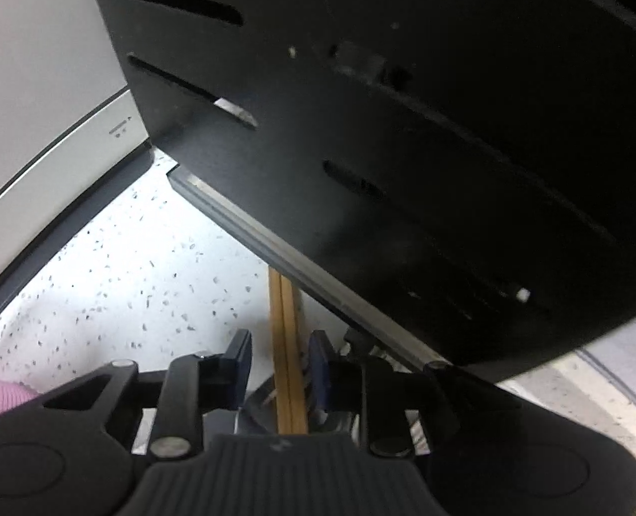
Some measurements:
Q: Which one is farther, camera-wise: the surface at <417, 101> or the surface at <118, 258>?
A: The farther one is the surface at <118, 258>.
Q: Give me the depth of the surface at <138, 128>.
A: About 205 mm.
Q: Which is the far one, the surface at <331, 258> or the surface at <104, 198>?
A: The surface at <104, 198> is the more distant one.
Q: Is it more than 100 mm from the camera to the surface at <385, 172>?
A: no
Q: Estimate depth: the surface at <106, 259>.
A: Estimated at 197 mm.
Q: What is the Euclidean distance between the surface at <106, 259> and the surface at <118, 258>?
A: About 8 mm.
